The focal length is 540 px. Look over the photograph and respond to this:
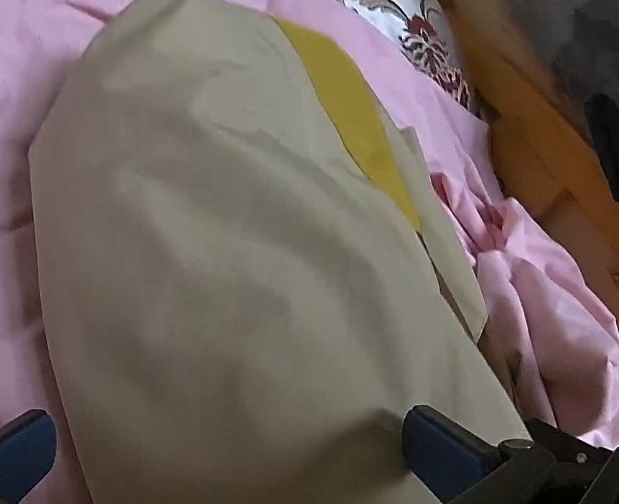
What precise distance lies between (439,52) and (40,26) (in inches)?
15.44

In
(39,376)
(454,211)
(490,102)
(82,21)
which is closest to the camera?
(39,376)

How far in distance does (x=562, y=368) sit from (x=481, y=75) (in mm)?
421

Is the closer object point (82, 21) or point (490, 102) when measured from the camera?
point (82, 21)

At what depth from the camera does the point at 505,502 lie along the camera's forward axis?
0.08 meters

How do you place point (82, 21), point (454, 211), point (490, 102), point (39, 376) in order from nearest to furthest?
point (39, 376)
point (82, 21)
point (454, 211)
point (490, 102)

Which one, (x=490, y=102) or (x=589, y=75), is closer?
(x=589, y=75)

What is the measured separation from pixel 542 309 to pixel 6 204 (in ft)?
1.08

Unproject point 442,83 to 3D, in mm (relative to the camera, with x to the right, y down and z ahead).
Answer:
(138, -170, 522)

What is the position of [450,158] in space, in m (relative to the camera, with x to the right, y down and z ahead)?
(0.128, -0.084, 0.476)

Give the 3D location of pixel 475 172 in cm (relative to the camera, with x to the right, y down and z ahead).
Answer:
(15.9, -7.6, 49.8)

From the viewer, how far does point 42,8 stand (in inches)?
11.14

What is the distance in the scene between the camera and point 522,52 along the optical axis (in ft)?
1.95

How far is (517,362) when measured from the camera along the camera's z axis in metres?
0.33

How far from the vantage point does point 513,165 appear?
0.58 m

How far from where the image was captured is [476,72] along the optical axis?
2.049 ft

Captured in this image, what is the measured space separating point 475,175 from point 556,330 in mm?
206

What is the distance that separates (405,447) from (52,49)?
0.898 feet

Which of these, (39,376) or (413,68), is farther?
(413,68)

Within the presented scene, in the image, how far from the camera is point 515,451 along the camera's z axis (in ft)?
0.32

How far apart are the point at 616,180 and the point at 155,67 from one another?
0.43 meters

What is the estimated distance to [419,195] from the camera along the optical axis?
329 millimetres

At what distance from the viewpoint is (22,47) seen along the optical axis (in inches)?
10.11
